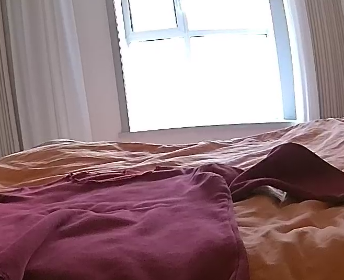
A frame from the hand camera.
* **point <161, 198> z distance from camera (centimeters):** 55
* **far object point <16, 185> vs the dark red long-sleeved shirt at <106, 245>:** point <16, 185>
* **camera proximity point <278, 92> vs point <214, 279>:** point <214, 279>
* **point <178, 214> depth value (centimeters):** 46
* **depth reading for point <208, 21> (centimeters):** 368
